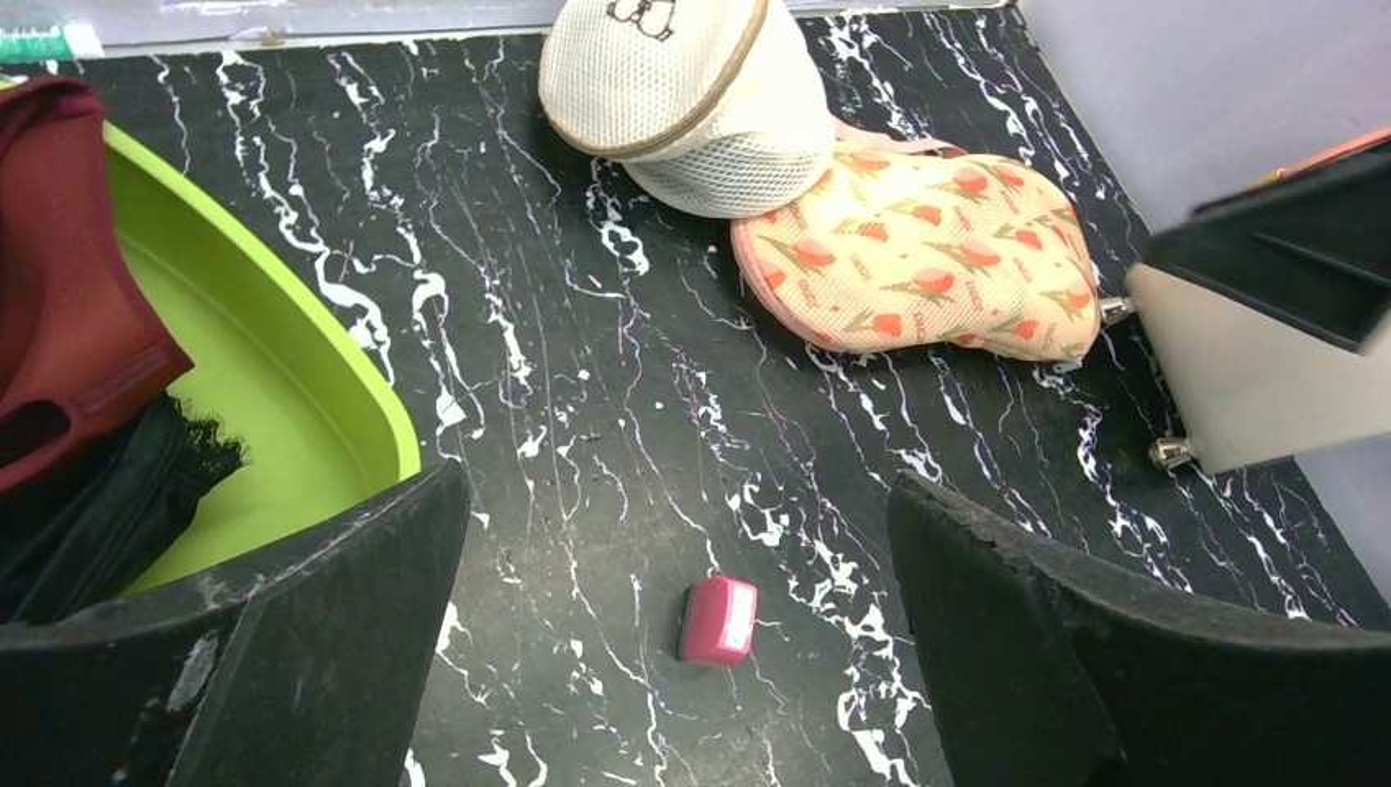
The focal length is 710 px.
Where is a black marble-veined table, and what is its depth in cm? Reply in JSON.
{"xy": [542, 328], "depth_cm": 42.2}
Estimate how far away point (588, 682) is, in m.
0.36
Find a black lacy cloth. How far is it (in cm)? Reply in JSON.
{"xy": [117, 492], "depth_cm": 25.3}
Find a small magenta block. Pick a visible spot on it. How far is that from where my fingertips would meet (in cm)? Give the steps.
Where the fingertips would meet: at (673, 490), depth ≈ 14.9 cm
Small magenta block: at (719, 618), depth ≈ 34.7 cm
Ahead = object depth − fingertip depth = 34.7 − 14.9 = 19.8 cm
Right of the fingertips ≈ 2.0 cm
Down from the fingertips ≈ 8.8 cm
Distance = √(ahead² + right² + down²) = √(19.8² + 2.0² + 8.8²) = 21.8 cm
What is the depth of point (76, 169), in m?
0.26
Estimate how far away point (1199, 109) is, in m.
0.68
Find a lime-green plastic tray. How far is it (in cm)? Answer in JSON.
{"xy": [312, 377], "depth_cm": 33.2}
